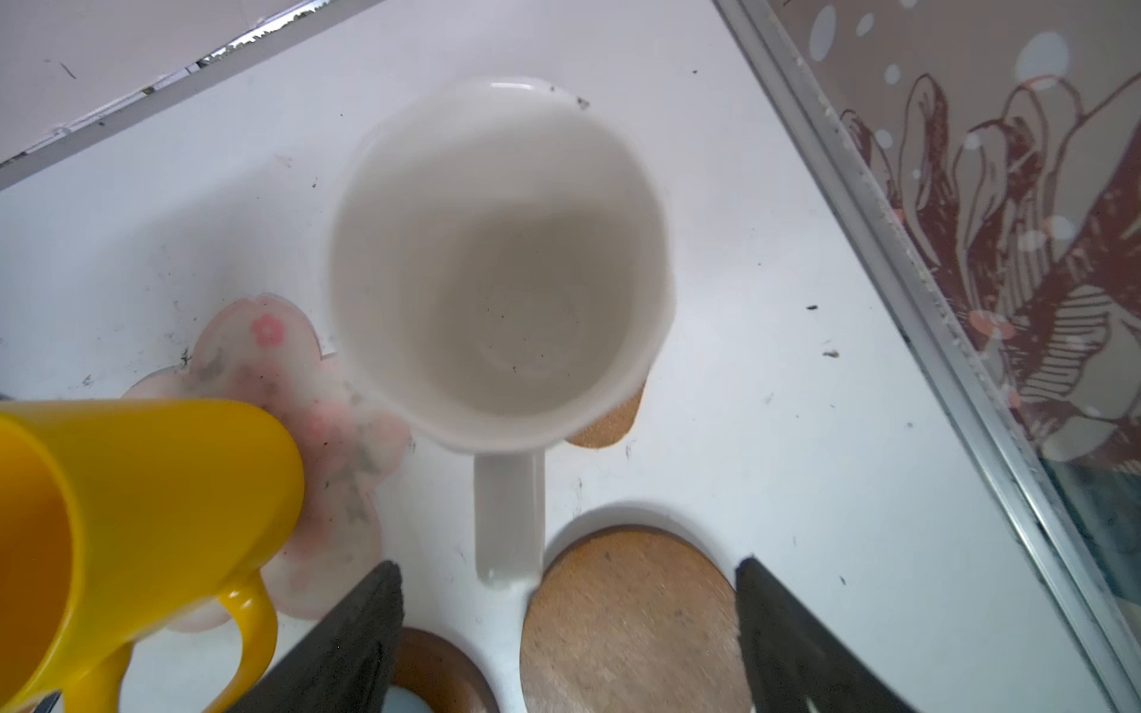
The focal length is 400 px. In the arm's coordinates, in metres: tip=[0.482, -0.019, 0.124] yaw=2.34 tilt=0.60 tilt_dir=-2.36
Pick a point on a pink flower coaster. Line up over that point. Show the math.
Pink flower coaster: pixel (333, 432)
Going straight down, the gripper lands at: (571, 491)
Error right in the picture ≈ -0.123 m
Error up in the picture ≈ 0.026 m
Picture right, in the arm's axes = (cos(yaw), sin(yaw)) = (cos(2.34), sin(2.34)) = (-0.696, 0.718)
Picture up, in the arm's axes = (-sin(yaw), cos(yaw)) = (-0.718, -0.696)
Move = error right · picture right + error up · picture up = -0.123 · (-0.696, 0.718) + 0.026 · (-0.718, -0.696) = (0.067, -0.106) m
Target = tip + move = (0.482, -0.019) + (0.067, -0.106) = (0.549, -0.125) m
Length of the move = √(0.067² + (-0.106)²) = 0.125 m
Lined up already (within 0.02 m)? 0.125 ≥ 0.02, so no
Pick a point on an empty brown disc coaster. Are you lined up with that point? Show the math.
Empty brown disc coaster: pixel (617, 617)
Going straight down, the gripper lands at: (571, 491)
Error right in the picture ≈ 0.021 m
Error up in the picture ≈ -0.051 m
Picture right, in the arm's axes = (cos(yaw), sin(yaw)) = (cos(2.34), sin(2.34)) = (-0.696, 0.718)
Picture up, in the arm's axes = (-sin(yaw), cos(yaw)) = (-0.718, -0.696)
Move = error right · picture right + error up · picture up = 0.021 · (-0.696, 0.718) + (-0.051) · (-0.718, -0.696) = (0.022, 0.051) m
Target = tip + move = (0.482, -0.019) + (0.022, 0.051) = (0.504, 0.032) m
Length of the move = √(0.022² + 0.051²) = 0.056 m
Lined up (within 0.02 m)? 0.056 ≥ 0.02, so no
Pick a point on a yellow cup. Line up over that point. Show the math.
Yellow cup: pixel (123, 494)
Going straight down, the gripper lands at: (571, 491)
Error right in the picture ≈ -0.128 m
Error up in the picture ≈ 0.014 m
Picture right, in the arm's axes = (cos(yaw), sin(yaw)) = (cos(2.34), sin(2.34)) = (-0.696, 0.718)
Picture up, in the arm's axes = (-sin(yaw), cos(yaw)) = (-0.718, -0.696)
Move = error right · picture right + error up · picture up = -0.128 · (-0.696, 0.718) + 0.014 · (-0.718, -0.696) = (0.079, -0.102) m
Target = tip + move = (0.482, -0.019) + (0.079, -0.102) = (0.561, -0.121) m
Length of the move = √(0.079² + (-0.102)²) = 0.129 m
Lined up already (within 0.02 m)? 0.129 ≥ 0.02, so no
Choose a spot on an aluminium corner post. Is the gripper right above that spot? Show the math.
Aluminium corner post: pixel (925, 308)
Going straight down, the gripper lands at: (571, 491)
Error right in the picture ≈ 0.223 m
Error up in the picture ≈ 0.100 m
Picture right, in the arm's axes = (cos(yaw), sin(yaw)) = (cos(2.34), sin(2.34)) = (-0.696, 0.718)
Picture up, in the arm's axes = (-sin(yaw), cos(yaw)) = (-0.718, -0.696)
Move = error right · picture right + error up · picture up = 0.223 · (-0.696, 0.718) + 0.100 · (-0.718, -0.696) = (-0.227, 0.091) m
Target = tip + move = (0.482, -0.019) + (-0.227, 0.091) = (0.255, 0.072) m
Length of the move = √((-0.227)² + 0.091²) = 0.245 m
Lined up (within 0.02 m)? 0.245 ≥ 0.02, so no
